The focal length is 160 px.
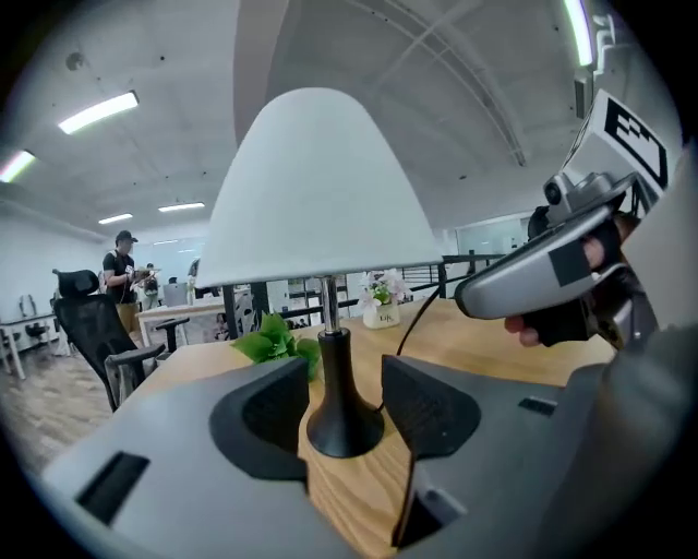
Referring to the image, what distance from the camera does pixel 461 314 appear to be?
556 mm

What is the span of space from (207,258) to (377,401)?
0.930 ft

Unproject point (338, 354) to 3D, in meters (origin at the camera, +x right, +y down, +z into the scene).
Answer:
(-0.010, 0.079, 0.160)

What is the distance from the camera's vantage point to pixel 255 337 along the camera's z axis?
0.981 ft

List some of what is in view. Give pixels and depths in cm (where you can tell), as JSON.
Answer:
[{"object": "table lamp", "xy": [323, 197]}, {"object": "small green plant", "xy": [273, 341], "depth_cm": 30.6}]

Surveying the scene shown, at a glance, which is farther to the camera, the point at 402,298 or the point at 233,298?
the point at 233,298

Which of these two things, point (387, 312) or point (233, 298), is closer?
point (387, 312)

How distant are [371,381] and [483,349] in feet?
0.895

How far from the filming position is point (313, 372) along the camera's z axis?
1.036 ft

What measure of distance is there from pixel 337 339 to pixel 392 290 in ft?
1.265

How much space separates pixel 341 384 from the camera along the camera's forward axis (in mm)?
161

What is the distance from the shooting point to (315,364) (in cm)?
34.3

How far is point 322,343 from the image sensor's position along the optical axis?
0.534 ft

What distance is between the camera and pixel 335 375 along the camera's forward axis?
0.159 m

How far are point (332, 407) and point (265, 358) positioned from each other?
0.198 meters

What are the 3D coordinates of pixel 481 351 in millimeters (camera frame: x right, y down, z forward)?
(303, 168, 299)

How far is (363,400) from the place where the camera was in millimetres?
182
